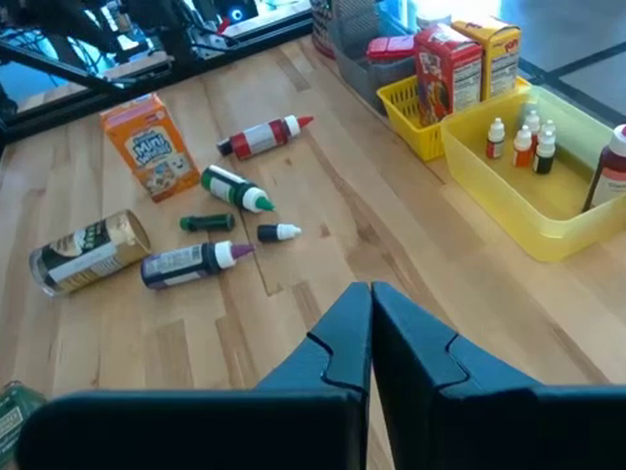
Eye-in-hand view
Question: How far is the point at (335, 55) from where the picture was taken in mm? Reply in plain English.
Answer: Along the camera's viewing axis, the point at (335, 55) is 681 millimeters out.

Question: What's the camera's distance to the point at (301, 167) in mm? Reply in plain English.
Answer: The image puts the point at (301, 167) at a depth of 555 millimeters.

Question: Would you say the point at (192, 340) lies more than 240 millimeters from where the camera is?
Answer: yes

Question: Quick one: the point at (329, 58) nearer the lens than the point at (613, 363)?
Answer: no

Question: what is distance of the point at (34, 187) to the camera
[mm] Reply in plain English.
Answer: The camera is separated from the point at (34, 187) by 675 millimeters.

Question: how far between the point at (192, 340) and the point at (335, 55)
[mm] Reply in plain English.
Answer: A straight line from the point at (192, 340) to the point at (335, 55) would be 497 millimeters long.

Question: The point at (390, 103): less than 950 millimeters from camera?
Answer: yes

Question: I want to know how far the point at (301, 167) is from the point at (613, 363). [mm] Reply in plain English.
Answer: The direct distance between the point at (301, 167) and the point at (613, 363) works out to 393 millimeters.

